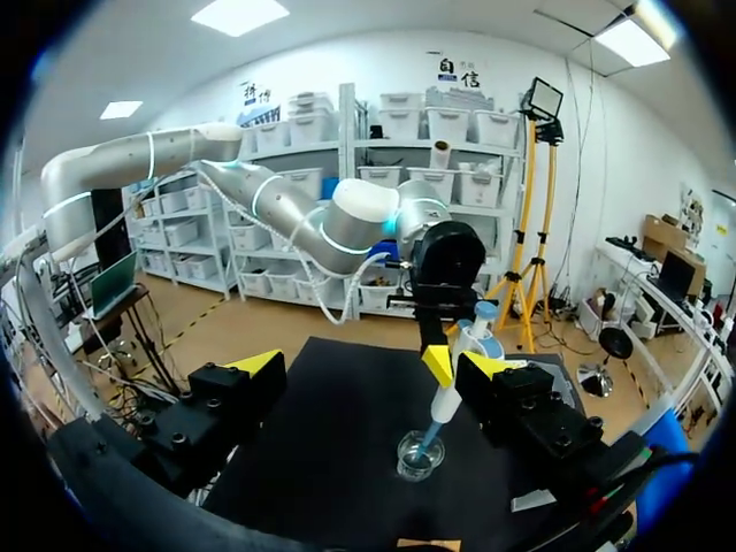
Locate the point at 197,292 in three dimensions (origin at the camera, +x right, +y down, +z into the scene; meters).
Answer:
(-2.105, 0.279, 2.350)

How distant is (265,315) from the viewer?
1994 millimetres

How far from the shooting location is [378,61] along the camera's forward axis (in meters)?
1.569

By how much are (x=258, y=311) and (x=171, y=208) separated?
1.654 meters

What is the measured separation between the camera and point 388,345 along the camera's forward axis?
1.671m

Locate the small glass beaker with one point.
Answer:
[421,455]

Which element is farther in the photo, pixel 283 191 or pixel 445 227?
pixel 283 191

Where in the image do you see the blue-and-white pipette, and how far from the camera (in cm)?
[466, 343], 18.1 cm

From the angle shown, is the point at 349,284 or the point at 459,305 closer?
the point at 459,305

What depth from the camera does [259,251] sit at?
197.3 centimetres

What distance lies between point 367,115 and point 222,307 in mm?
2266

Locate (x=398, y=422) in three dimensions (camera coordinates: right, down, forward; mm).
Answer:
(48, 284, 385)

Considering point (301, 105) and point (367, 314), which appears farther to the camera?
point (367, 314)

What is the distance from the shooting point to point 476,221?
6.475 feet

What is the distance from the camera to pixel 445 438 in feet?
1.120

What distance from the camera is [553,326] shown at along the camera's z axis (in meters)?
1.719

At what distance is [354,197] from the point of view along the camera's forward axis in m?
0.356

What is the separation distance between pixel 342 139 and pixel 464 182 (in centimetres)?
84.3

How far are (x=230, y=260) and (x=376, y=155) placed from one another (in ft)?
6.010
